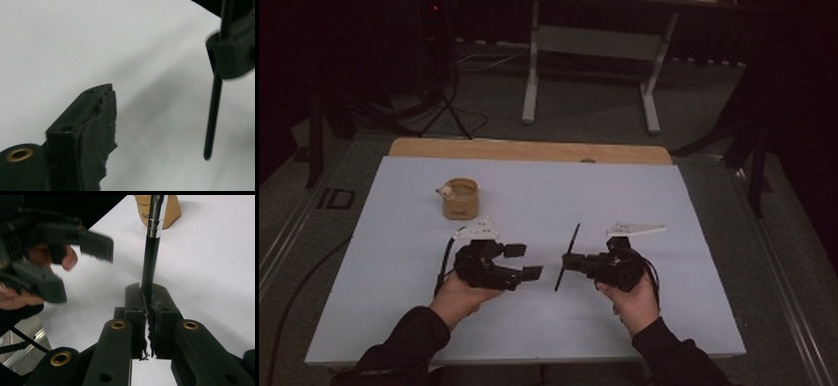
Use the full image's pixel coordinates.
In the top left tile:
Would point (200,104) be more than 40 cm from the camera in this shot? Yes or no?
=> No
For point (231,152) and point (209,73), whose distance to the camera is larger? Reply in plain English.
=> Point (209,73), by depth.
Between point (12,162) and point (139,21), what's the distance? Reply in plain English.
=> Somewhere around 34.4 cm.
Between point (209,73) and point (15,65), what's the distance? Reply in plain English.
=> My estimate is 23.3 cm.
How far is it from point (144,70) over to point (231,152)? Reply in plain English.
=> Roughly 13.9 cm.
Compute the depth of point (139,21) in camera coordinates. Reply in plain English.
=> Somewhere near 38.5 cm.
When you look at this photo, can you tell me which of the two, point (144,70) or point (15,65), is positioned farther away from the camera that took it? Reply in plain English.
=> Point (144,70), by depth.
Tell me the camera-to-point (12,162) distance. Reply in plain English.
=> I'd estimate 6.9 cm.
